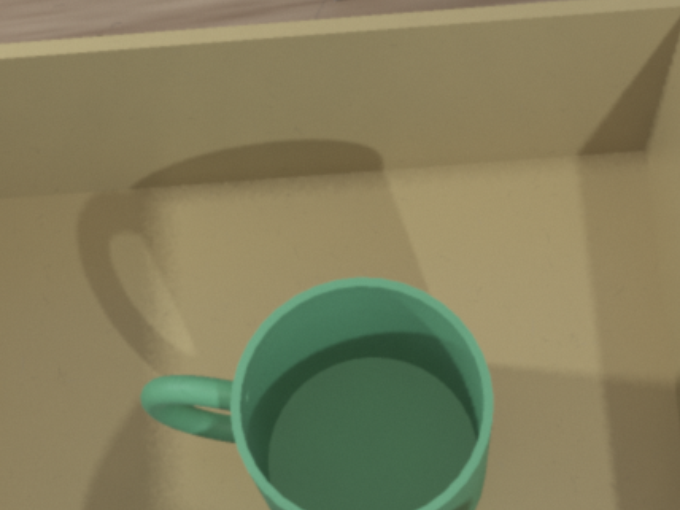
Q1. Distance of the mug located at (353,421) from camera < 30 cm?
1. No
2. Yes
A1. 1.

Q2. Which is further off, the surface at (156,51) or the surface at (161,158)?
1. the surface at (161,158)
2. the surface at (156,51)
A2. 1.

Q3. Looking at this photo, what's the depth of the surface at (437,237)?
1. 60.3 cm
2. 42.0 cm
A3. 1.

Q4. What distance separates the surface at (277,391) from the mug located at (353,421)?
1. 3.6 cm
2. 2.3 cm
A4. 1.

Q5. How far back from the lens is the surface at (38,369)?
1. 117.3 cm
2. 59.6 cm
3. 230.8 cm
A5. 2.

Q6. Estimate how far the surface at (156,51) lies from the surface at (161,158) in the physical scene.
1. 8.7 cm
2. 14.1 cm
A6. 1.

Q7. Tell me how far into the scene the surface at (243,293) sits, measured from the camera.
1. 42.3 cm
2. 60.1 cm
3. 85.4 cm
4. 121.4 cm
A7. 2.

